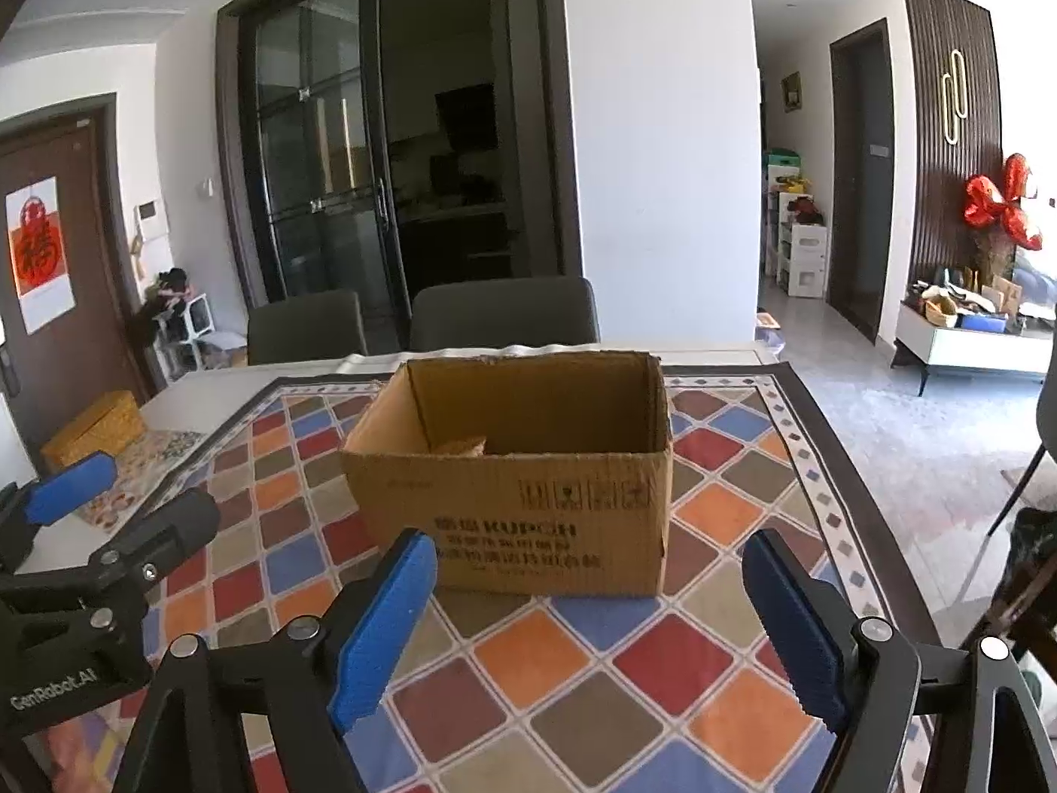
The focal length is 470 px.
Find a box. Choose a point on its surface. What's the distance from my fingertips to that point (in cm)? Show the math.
Where the fingertips would meet: at (593, 531), depth ≈ 12.9 cm
Box: at (564, 508), depth ≈ 29.6 cm
Ahead = object depth - fingertip depth = 29.6 - 12.9 = 16.7 cm
Right of the fingertips ≈ -1.7 cm
Down from the fingertips ≈ 3.2 cm
Straight-line distance = √(ahead² + right² + down²) = √(16.7² + (-1.7)² + 3.2²) = 17.1 cm
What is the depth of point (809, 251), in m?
3.173
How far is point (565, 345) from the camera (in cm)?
85.0
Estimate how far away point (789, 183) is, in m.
3.333
